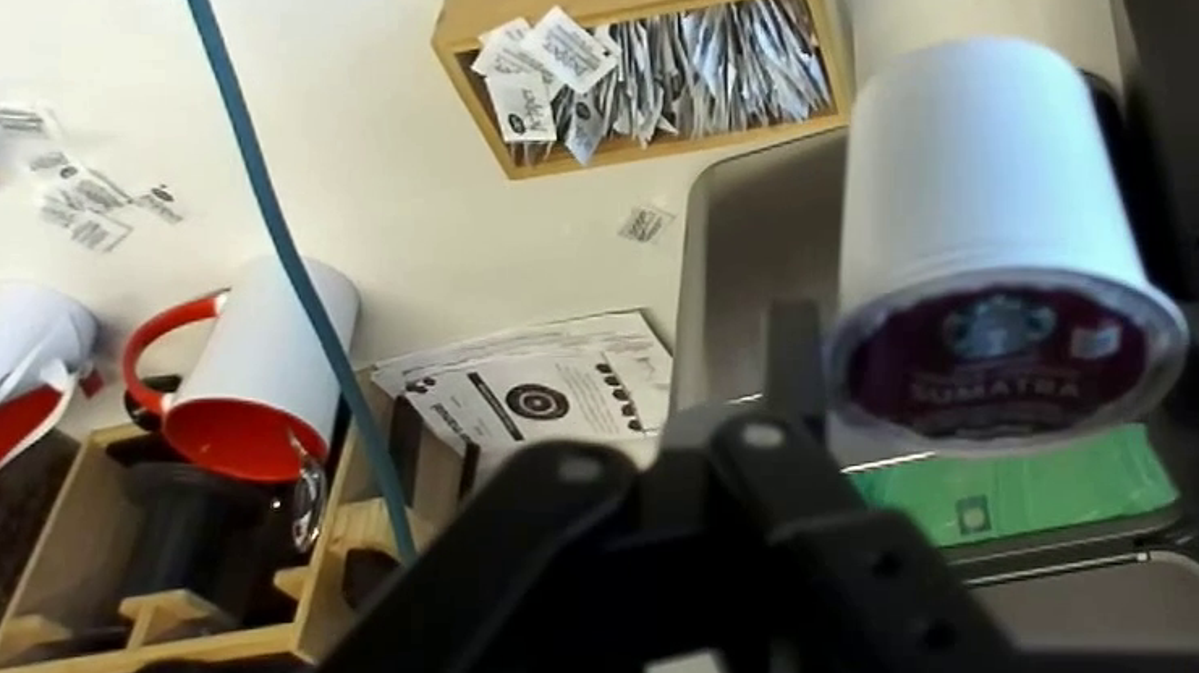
breadth of the small white container located at column 1008, row 337: 3.8 centimeters
length estimate for the small white container located at column 1008, row 337: 6.0 centimeters
